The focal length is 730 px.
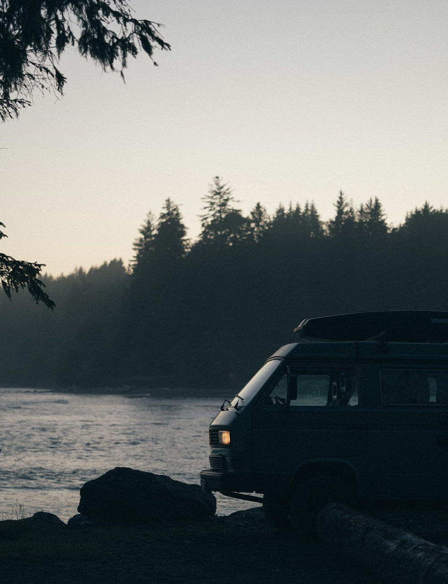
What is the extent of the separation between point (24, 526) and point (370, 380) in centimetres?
582

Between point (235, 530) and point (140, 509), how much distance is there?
1659 millimetres

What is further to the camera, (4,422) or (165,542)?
(4,422)

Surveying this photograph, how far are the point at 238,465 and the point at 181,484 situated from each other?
3335 millimetres

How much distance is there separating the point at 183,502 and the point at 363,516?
408 cm

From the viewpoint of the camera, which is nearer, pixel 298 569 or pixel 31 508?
pixel 298 569

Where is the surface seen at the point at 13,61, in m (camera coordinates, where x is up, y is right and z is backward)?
(3.20, -2.92, -10.05)

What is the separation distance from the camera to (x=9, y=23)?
1006 cm

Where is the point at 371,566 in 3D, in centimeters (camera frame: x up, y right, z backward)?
(-296, 159, -785)

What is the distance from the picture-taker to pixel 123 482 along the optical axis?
12062mm

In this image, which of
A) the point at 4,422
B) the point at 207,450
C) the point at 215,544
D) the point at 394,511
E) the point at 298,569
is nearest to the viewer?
the point at 298,569

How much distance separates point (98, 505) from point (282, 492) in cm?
369

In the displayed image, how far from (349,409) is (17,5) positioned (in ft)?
23.3

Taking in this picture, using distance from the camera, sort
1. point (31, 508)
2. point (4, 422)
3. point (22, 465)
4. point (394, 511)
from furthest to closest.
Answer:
point (4, 422) → point (22, 465) → point (31, 508) → point (394, 511)

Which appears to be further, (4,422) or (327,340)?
(4,422)

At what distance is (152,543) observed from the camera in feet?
32.4

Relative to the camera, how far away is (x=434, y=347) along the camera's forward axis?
10180mm

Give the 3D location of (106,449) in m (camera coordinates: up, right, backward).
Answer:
(-7.37, -5.46, -33.88)

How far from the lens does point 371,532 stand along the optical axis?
8133 mm

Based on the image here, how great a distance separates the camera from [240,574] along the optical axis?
26.3ft

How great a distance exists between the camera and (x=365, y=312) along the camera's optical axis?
36.4 ft

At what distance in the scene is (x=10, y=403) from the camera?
237 ft

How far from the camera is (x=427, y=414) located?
9891 millimetres
